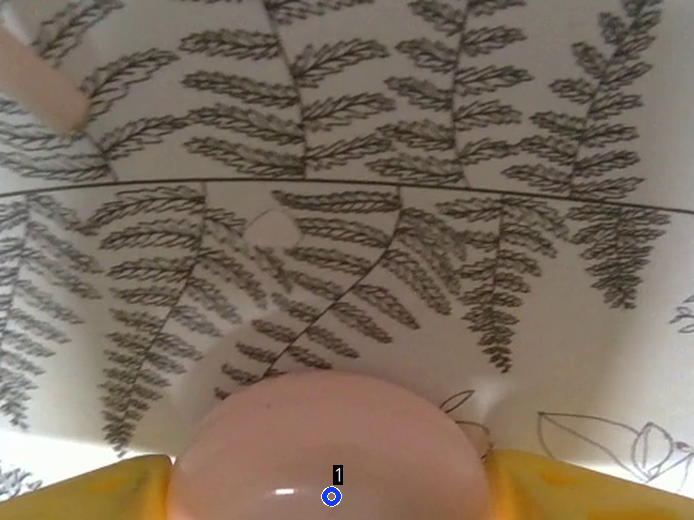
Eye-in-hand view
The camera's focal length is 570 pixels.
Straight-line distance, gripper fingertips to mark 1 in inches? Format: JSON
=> {"result_in": 0.7}
